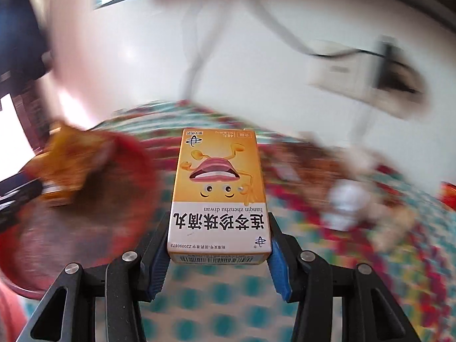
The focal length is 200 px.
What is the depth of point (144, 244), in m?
0.087
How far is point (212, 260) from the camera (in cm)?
9.4
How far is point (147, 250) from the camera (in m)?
0.081
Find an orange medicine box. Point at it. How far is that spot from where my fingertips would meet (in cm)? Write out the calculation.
Where the fingertips would meet: at (219, 221), depth ≈ 12.9 cm
Orange medicine box: at (219, 214), depth ≈ 9.9 cm
Ahead = object depth − fingertip depth = 9.9 − 12.9 = -3.0 cm
Right of the fingertips ≈ 0.0 cm
Down from the fingertips ≈ -1.2 cm
Total distance = √(ahead² + right² + down²) = √((-3.0)² + 0.0² + (-1.2)²) = 3.2 cm
